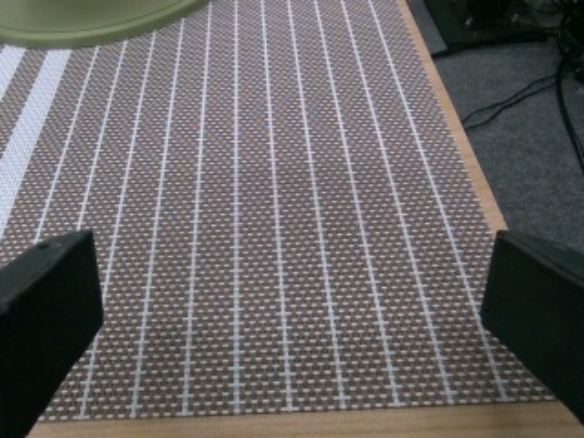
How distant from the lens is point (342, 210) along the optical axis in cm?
12.7

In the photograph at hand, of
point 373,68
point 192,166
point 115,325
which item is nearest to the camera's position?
point 115,325

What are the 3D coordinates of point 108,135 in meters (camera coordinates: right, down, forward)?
(-0.069, -0.031, 0.144)

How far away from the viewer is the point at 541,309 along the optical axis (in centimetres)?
7.7

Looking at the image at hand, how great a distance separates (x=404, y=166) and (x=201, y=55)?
0.100m

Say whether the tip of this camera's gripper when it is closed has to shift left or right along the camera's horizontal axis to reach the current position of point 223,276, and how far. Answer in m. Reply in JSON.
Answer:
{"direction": "left", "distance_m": 0.019}

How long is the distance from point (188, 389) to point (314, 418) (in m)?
0.032

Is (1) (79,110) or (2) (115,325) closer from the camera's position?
(2) (115,325)

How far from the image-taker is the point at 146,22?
0.178 meters

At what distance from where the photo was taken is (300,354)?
0.103 metres

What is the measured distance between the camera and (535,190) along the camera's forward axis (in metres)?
0.965

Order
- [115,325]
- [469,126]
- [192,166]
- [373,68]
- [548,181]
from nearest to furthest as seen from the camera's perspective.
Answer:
[115,325]
[192,166]
[373,68]
[548,181]
[469,126]

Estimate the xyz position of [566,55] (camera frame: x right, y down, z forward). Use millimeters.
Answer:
(779, -466, 1195)

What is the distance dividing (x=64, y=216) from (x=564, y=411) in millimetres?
148

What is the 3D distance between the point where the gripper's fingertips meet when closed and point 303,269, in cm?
1.0

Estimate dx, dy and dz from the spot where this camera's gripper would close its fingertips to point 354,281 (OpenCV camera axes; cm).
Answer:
(1.8, 1.1, 0.2)

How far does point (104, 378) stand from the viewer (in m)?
0.098

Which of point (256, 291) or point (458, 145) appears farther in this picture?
point (458, 145)

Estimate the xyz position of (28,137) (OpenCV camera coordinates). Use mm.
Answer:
(-102, -31, 144)

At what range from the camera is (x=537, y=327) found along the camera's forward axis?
78 millimetres

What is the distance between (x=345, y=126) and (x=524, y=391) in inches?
3.79

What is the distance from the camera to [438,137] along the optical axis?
0.145 meters

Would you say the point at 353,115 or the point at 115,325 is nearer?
the point at 115,325

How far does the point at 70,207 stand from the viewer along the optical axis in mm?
127

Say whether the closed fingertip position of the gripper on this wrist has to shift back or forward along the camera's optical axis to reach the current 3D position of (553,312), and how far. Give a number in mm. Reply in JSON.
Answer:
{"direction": "back", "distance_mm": 38}

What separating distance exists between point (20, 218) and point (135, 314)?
0.185 feet

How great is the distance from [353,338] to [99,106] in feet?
0.425
